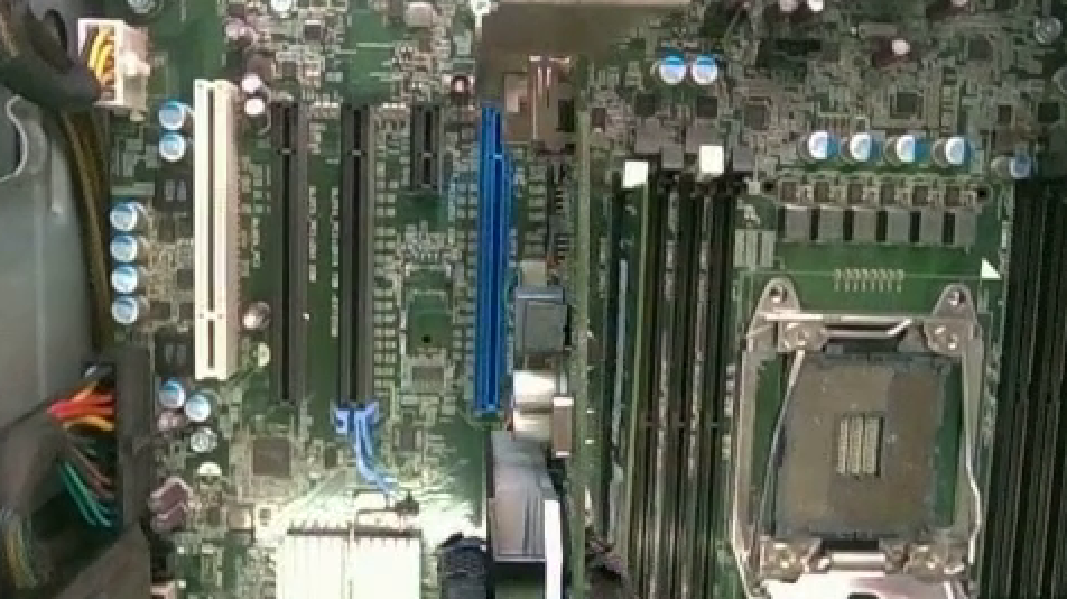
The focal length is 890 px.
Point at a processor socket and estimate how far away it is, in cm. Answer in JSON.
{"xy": [866, 434], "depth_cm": 27.4}
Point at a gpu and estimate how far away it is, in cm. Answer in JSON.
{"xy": [523, 546], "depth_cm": 13.2}
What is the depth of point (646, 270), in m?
0.27
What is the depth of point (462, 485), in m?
0.27
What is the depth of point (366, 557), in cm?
27.3
